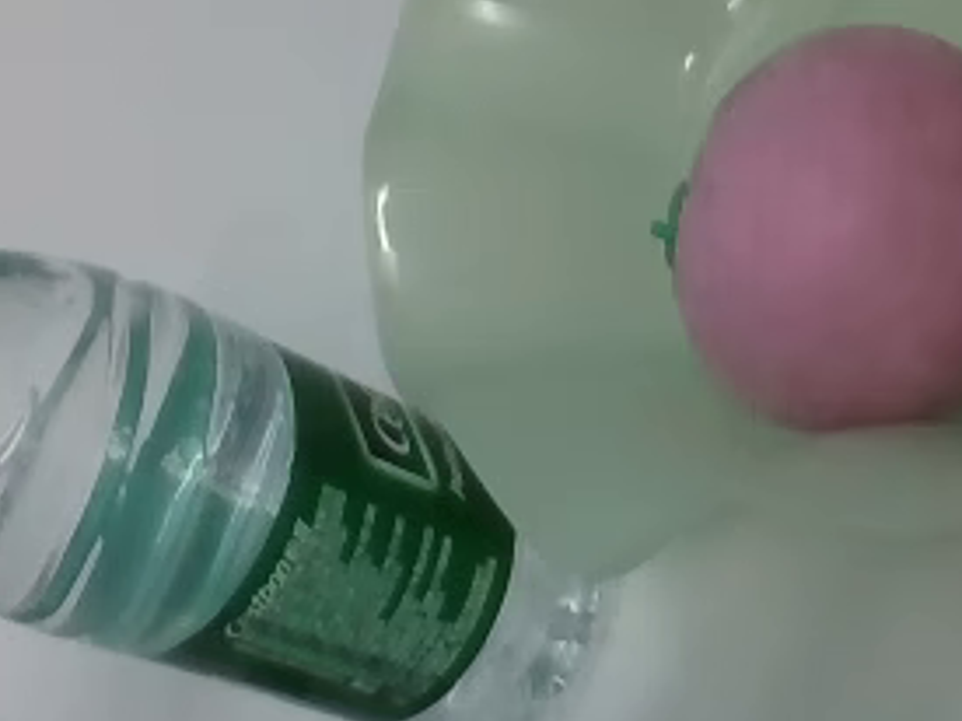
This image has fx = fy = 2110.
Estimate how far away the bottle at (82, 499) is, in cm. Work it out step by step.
Real span ≈ 5.7 cm
Opposite edges: (41, 624), (153, 289)
Apparent span = √((153 - 41)² + (624 - 289)²) = 353 px
Distance = focal length · real span / apparent span = 2110 · 5.7 / 353 = 34.1 cm
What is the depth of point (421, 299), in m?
0.40
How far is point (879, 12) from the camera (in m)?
0.41
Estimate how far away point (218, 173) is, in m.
0.56
